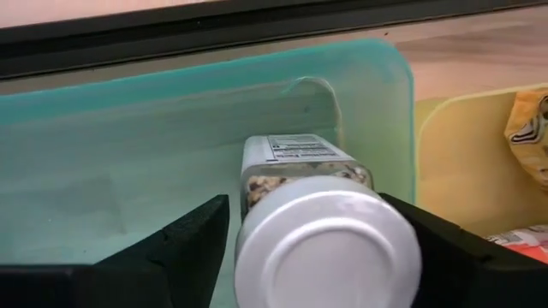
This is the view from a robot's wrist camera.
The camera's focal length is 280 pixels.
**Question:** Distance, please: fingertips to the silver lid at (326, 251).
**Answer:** Close to 0.046 m.

